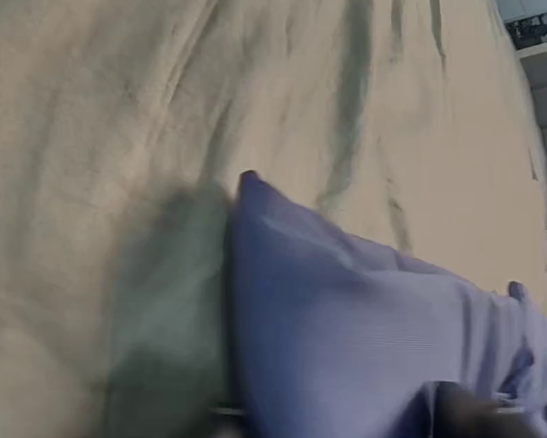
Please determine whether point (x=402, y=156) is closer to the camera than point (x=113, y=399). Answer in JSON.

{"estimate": false}

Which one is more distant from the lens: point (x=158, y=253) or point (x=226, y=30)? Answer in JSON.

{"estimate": "point (x=226, y=30)"}

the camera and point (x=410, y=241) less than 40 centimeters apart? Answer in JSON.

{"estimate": true}

